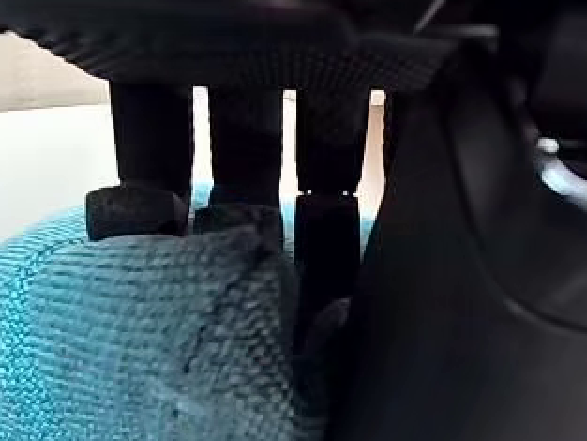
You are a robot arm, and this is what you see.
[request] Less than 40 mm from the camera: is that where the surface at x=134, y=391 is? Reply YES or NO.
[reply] NO
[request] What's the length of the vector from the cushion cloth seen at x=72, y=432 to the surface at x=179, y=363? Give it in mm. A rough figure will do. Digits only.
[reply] 20
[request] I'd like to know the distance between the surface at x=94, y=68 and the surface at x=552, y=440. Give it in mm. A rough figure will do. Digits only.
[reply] 68
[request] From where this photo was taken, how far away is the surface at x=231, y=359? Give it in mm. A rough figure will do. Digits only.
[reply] 76
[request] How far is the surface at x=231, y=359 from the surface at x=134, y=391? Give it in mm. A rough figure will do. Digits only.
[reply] 15
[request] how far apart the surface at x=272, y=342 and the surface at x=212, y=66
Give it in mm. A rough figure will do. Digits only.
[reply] 37
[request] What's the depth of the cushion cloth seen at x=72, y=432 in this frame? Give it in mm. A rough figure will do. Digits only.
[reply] 81
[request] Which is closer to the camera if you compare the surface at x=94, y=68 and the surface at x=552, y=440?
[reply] surface at x=552, y=440
